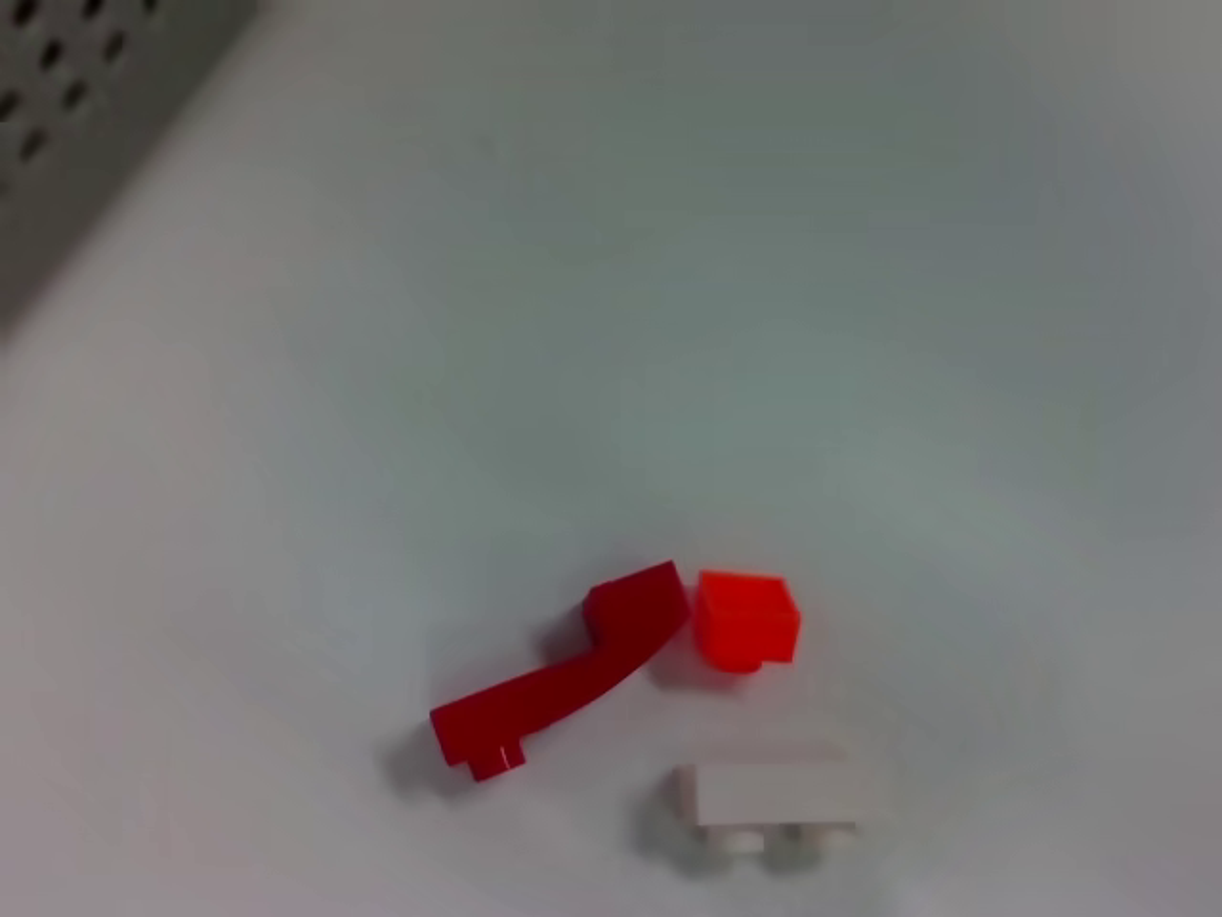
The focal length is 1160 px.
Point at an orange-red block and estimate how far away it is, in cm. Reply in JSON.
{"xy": [749, 619], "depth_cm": 19.4}
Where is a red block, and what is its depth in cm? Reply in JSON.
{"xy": [634, 612], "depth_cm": 19.5}
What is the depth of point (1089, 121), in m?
0.24
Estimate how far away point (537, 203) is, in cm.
22.5
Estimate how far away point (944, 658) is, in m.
0.21
